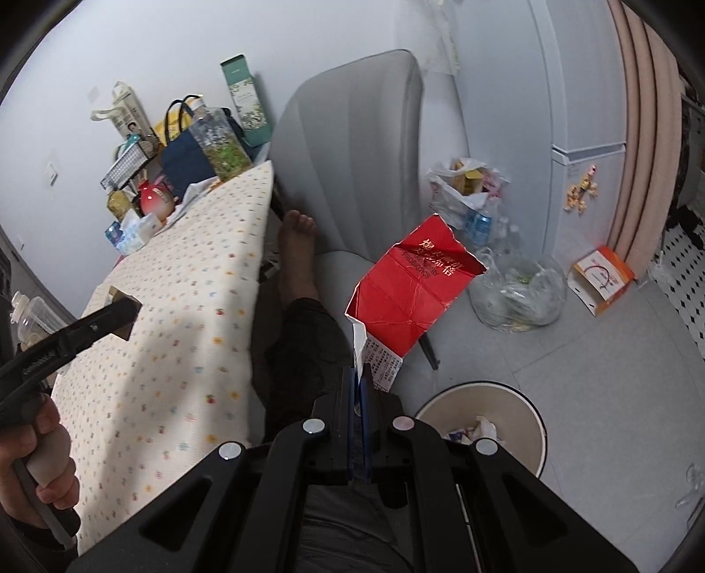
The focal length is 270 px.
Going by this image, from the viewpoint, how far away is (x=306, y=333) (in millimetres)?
458

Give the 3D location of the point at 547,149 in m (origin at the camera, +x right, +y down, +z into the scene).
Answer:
(0.556, -0.436, 0.528)

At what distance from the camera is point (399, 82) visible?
0.281m

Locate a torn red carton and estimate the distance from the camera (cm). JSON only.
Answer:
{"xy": [412, 291], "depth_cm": 14.1}

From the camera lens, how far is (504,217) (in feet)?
2.889

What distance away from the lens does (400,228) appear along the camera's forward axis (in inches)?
14.78

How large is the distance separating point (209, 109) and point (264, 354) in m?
0.570

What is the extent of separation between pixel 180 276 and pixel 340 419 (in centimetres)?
32.9

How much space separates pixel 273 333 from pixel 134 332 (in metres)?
0.342

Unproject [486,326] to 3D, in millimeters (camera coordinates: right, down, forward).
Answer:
(488, 90, 902)

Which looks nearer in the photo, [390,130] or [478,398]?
[390,130]

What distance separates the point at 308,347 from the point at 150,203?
0.633 metres

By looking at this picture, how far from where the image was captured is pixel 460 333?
0.927 metres

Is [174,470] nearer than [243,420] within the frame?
Yes

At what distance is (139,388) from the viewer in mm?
201

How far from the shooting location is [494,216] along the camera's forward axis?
2.673ft

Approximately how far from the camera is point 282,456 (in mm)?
63

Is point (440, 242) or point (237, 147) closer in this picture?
point (440, 242)
